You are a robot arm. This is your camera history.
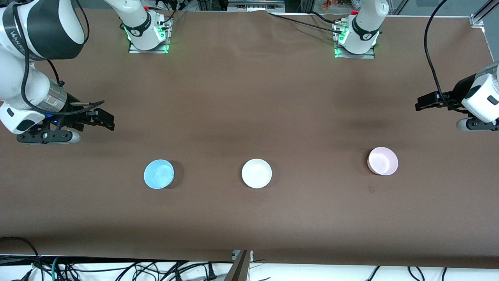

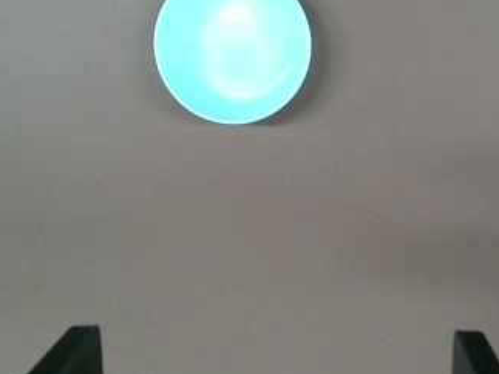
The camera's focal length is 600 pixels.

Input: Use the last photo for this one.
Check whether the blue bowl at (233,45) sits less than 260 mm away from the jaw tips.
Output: nope
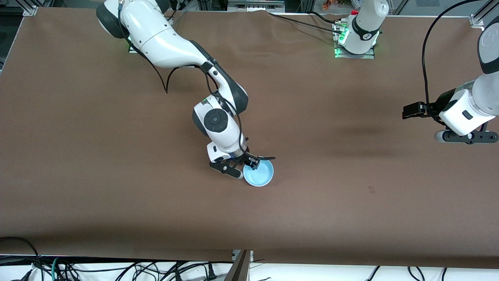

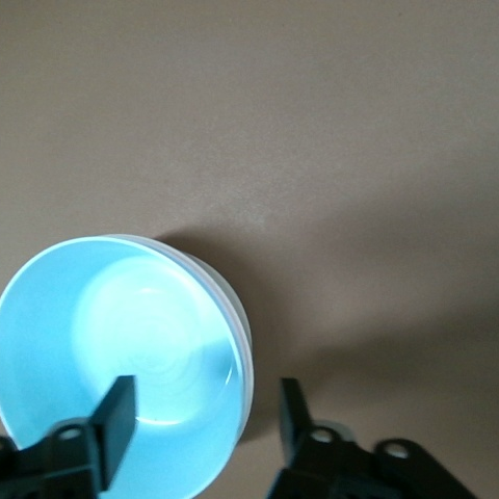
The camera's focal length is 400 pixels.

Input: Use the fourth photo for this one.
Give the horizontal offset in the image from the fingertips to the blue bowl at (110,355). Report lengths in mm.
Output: left 55
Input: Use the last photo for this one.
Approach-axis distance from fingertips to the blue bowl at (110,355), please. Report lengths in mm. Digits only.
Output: 49
